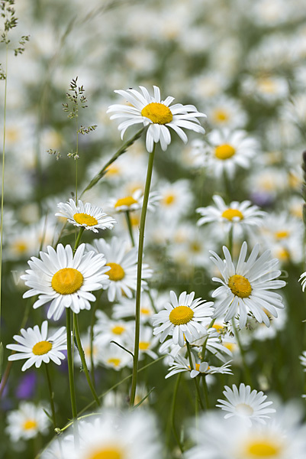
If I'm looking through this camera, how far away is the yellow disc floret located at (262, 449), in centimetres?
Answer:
About 30.1 centimetres.
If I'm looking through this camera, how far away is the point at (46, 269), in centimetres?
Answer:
About 41.8 centimetres.
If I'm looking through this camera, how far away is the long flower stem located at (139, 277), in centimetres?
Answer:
About 41.3 centimetres.
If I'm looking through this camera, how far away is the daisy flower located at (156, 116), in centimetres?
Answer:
About 42.7 centimetres.
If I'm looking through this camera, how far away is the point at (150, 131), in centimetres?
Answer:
About 41.7 centimetres.
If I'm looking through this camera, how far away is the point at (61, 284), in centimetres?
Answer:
About 40.8 centimetres.
